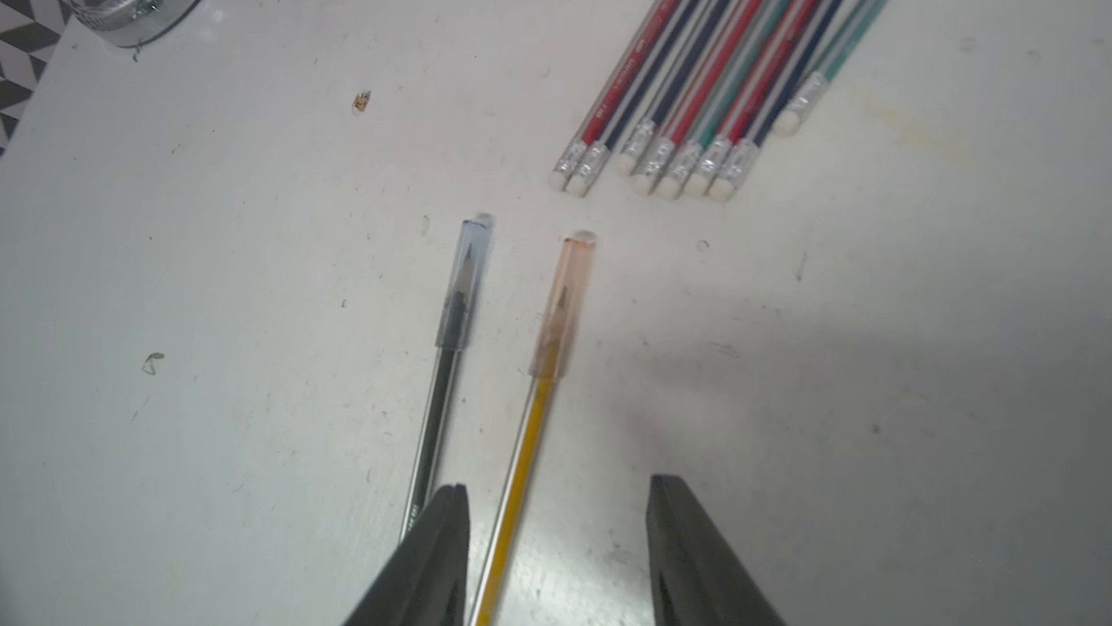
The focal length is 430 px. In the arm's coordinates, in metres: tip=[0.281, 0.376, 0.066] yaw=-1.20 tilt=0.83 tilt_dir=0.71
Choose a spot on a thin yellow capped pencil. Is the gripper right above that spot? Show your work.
Thin yellow capped pencil: pixel (530, 444)
Where the gripper would land: (589, 477)
Error right in the image ≈ -0.020 m
Error up in the image ≈ 0.009 m
Image right, in the arm's axes = (cos(yaw), sin(yaw)) = (cos(-1.20), sin(-1.20)) = (0.362, -0.932)
Image up, in the arm's axes = (-sin(yaw), cos(yaw)) = (0.932, 0.362)
Move = error right · image right + error up · image up = -0.020 · (0.362, -0.932) + 0.009 · (0.932, 0.362) = (0.001, 0.022) m
Target = tip + move = (0.281, 0.376) + (0.001, 0.022) = (0.282, 0.398) m
Distance to move = √(0.001² + 0.022²) = 0.022 m
Lined up (within 0.02 m)? 0.022 ≥ 0.02, so no
